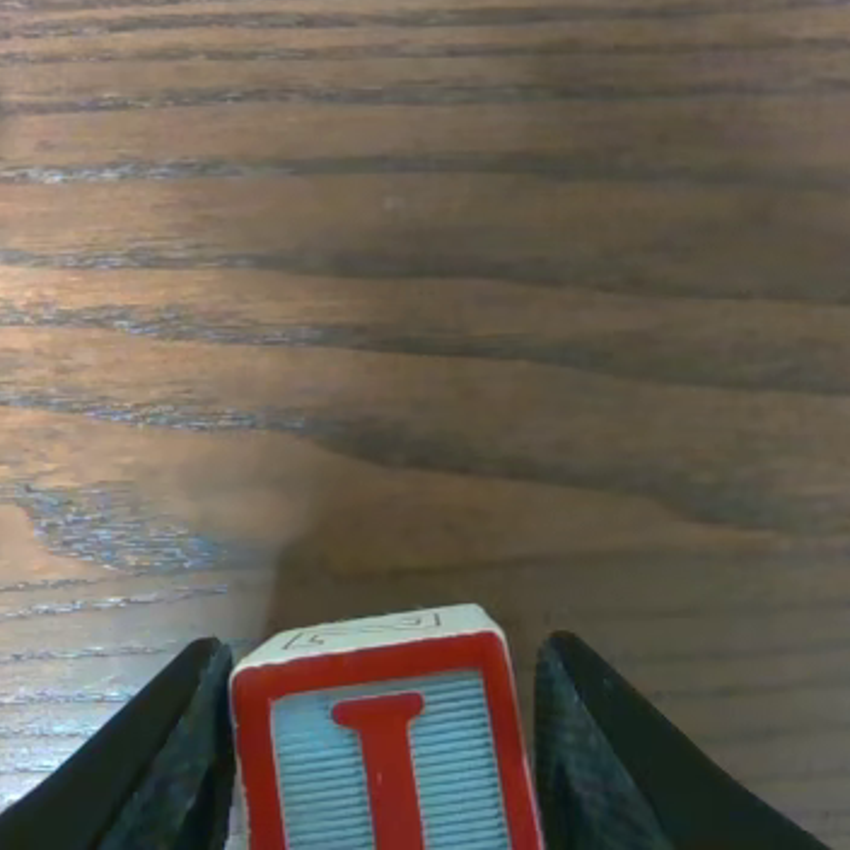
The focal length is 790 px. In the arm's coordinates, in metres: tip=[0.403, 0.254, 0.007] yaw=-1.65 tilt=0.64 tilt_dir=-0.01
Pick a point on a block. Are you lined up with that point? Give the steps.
Block: at (373, 701)
Going straight down, the gripper lands at: (372, 699)
Gap right in the image ≈ 0.002 m
Gap up in the image ≈ 0.002 m
Image right, in the arm's axes = (cos(yaw), sin(yaw)) = (cos(-1.65), sin(-1.65)) = (-0.079, -0.997)
Image up, in the arm's axes = (-sin(yaw), cos(yaw)) = (0.997, -0.079)
Move = gap right × image right + gap up × image up = 0.002 × (-0.079, -0.997) + 0.002 × (0.997, -0.079) = (0.002, -0.002) m
New position = tip + move = (0.403, 0.254) + (0.002, -0.002) = (0.405, 0.252) m
Distance to move = √(0.002² + (-0.002)²) = 0.003 m
Lined up (within 0.02 m)? 0.003 < 0.02, so yes
